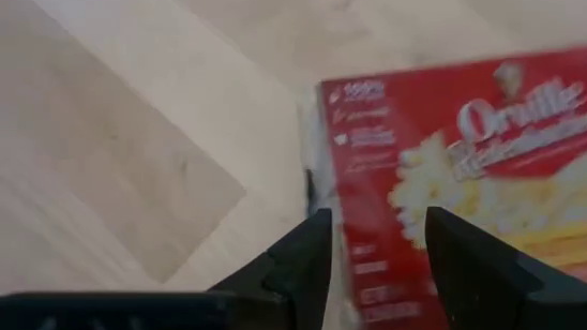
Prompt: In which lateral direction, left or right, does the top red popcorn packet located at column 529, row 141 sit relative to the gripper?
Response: The top red popcorn packet located at column 529, row 141? right.

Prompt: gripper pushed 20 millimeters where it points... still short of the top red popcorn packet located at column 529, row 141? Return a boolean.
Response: true

